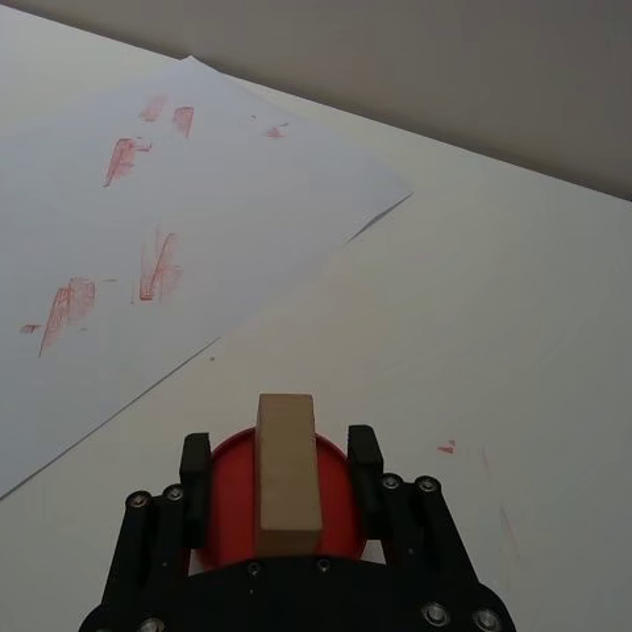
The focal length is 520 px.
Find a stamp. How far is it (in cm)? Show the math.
Position in the image: (286, 472)
Edges: (256, 474), (317, 474)
Apparent size = 317 − 256 = 61 px
Physical size ≈ 1.7 cm
Distance = focal length × physical size ÷ apparent size = 520 × 1.7 ÷ 61 = 14.5 cm
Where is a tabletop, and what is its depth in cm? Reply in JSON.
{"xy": [529, 302], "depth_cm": 27.1}
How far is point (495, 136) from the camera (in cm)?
35.3
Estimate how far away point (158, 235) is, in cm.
28.0
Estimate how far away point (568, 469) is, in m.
0.21
